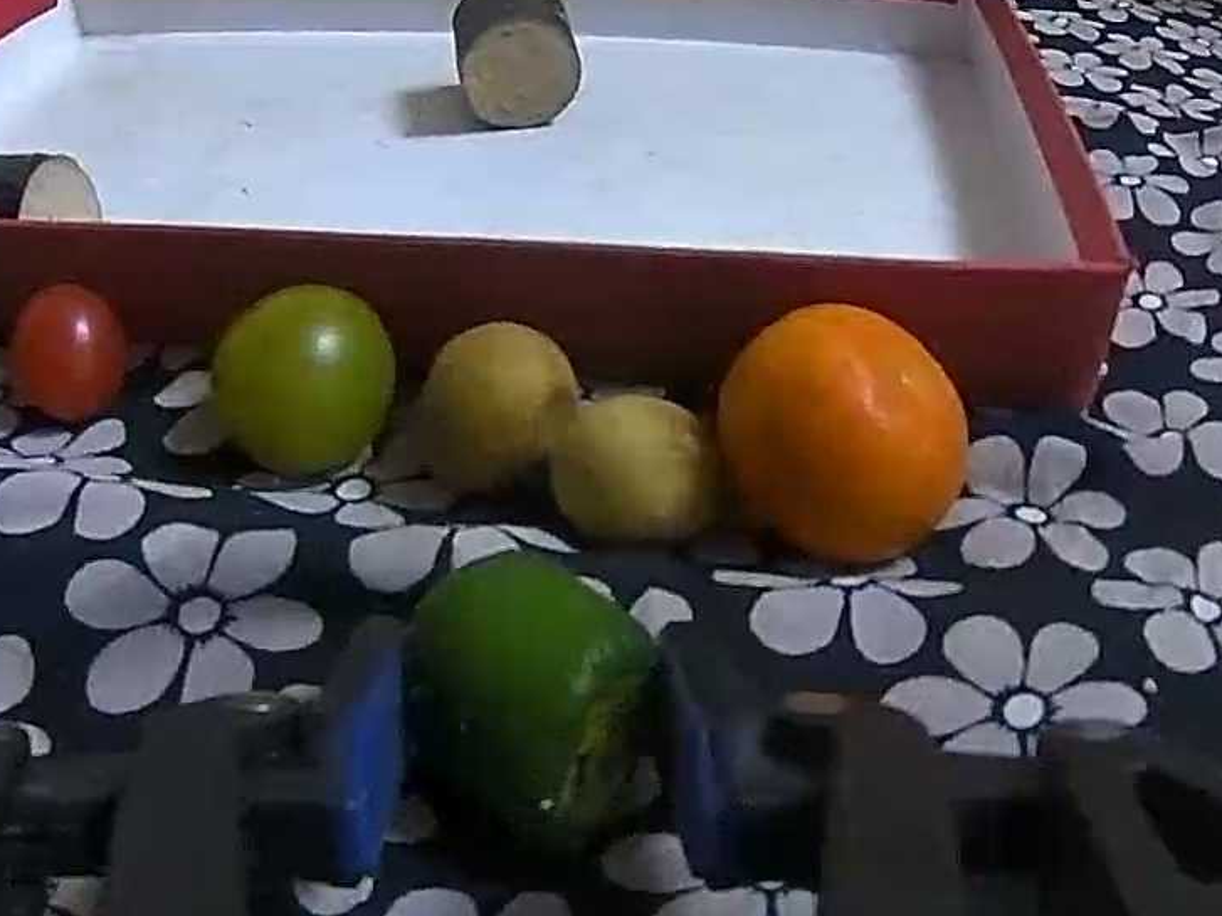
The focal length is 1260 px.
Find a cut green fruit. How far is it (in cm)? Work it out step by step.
Pixel: (526, 669)
Edges: (416, 612), (628, 766)
Span in pixels = √((628 - 416)² + (766 - 612)²) = 262 px
True span ≈ 2.9 cm
Distance = focal length · true span / span in pixels = 1260 · 2.9 / 262 = 13.9 cm
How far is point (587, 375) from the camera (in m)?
0.243
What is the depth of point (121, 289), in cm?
24.9
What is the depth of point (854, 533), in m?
0.191
